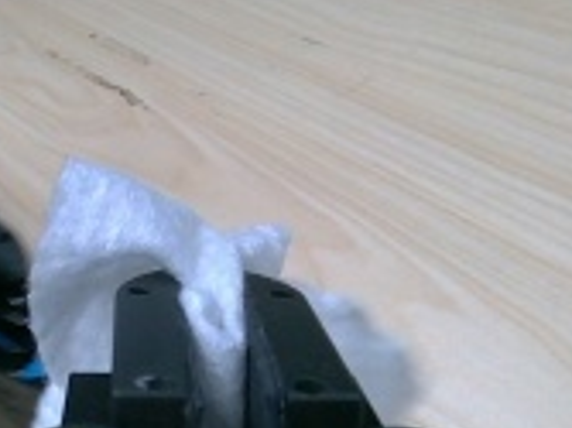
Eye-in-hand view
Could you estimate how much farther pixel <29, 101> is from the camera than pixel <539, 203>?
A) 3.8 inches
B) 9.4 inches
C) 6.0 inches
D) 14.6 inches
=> A
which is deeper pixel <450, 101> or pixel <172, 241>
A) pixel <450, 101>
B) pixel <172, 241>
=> A
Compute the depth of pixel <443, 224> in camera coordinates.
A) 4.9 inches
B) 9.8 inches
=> B
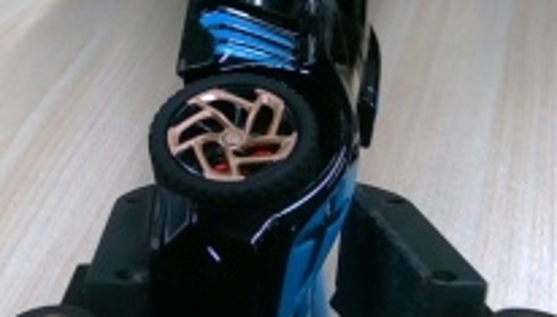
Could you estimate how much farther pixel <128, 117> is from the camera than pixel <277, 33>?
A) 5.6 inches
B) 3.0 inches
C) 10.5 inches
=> B
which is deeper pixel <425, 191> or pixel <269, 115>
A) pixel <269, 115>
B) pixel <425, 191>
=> B
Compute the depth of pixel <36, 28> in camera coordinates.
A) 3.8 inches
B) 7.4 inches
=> B
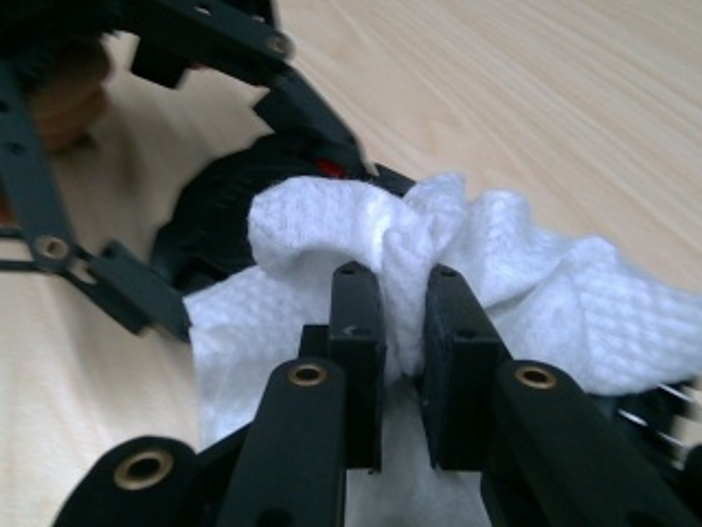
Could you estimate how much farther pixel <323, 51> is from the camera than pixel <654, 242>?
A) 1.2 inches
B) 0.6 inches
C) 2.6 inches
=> C
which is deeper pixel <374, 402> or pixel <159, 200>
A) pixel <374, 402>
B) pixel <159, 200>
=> B
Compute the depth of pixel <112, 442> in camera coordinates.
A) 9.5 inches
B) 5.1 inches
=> B
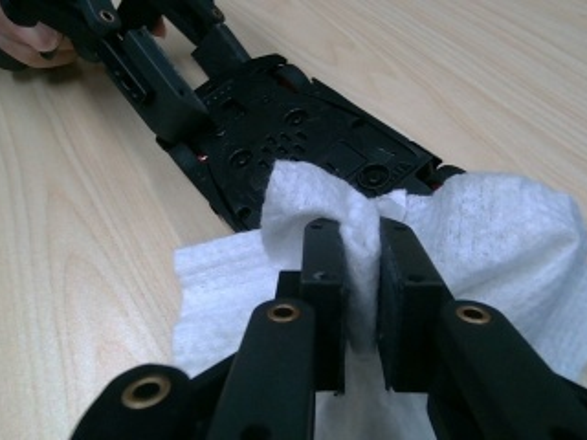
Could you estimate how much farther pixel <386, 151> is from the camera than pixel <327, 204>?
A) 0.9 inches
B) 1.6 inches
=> B
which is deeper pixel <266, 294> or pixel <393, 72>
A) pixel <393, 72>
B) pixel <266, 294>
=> A
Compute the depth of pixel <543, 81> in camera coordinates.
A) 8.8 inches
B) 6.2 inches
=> A
